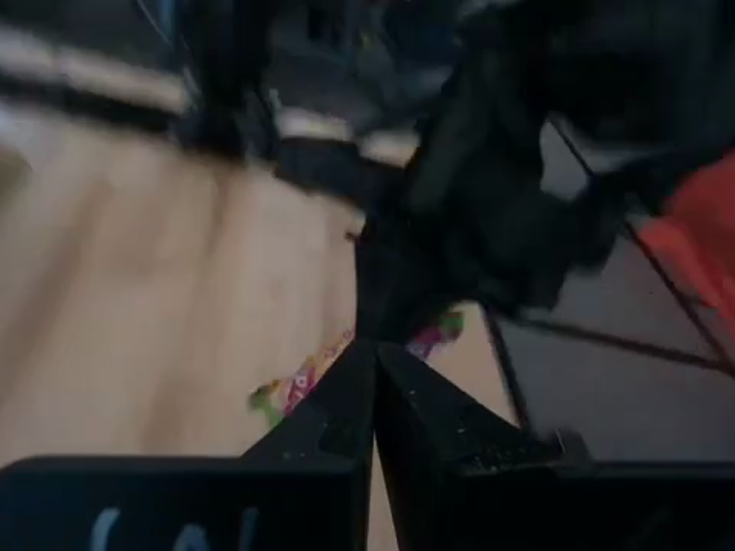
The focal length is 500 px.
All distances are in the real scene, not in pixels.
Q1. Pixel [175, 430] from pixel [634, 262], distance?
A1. ~301.3 cm

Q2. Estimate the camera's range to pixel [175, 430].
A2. ~38.2 cm

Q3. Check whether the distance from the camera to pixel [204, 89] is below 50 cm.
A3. no

